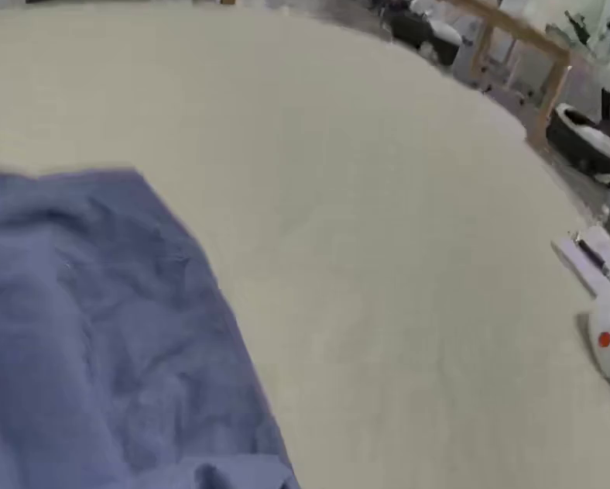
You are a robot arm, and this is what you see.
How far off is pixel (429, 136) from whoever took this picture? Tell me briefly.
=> From where the picture was taken, pixel (429, 136) is about 52.1 centimeters away.
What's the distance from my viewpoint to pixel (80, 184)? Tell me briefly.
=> Measured from the camera, pixel (80, 184) is 21.4 centimeters away.
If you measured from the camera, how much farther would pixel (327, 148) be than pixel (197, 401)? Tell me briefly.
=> Relative to pixel (197, 401), pixel (327, 148) is further back by 22.7 centimeters.
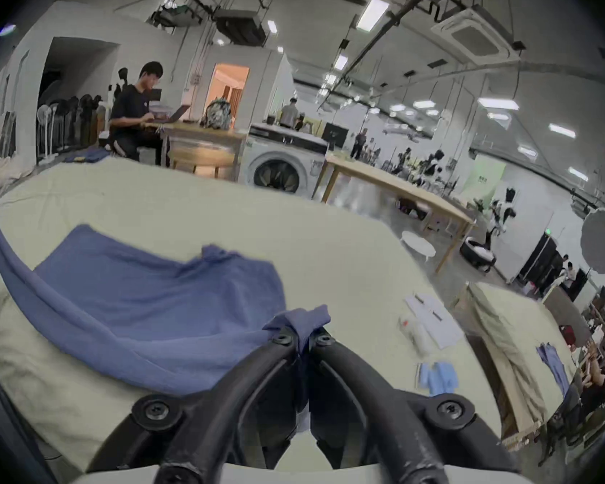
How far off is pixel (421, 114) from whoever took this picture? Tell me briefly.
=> From where the picture was taken, pixel (421, 114) is about 604.6 centimeters away.
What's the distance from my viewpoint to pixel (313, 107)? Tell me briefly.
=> Measured from the camera, pixel (313, 107) is 701.2 centimeters away.
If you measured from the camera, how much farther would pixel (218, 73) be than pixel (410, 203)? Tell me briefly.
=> Relative to pixel (410, 203), pixel (218, 73) is further back by 99.2 centimeters.
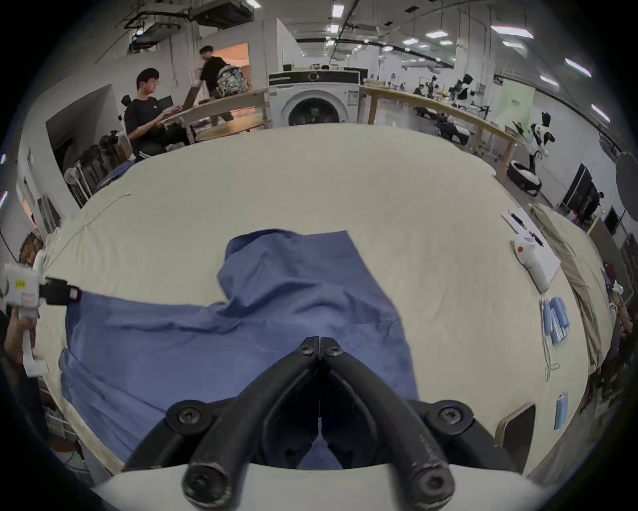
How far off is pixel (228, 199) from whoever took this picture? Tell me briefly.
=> From where the picture was taken, pixel (228, 199) is about 33.8 centimeters away.
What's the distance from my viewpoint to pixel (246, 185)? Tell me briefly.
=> Measured from the camera, pixel (246, 185) is 37.0 centimeters away.
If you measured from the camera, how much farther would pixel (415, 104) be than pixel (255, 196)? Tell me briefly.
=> Relative to pixel (255, 196), pixel (415, 104) is further back by 58.8 centimeters.
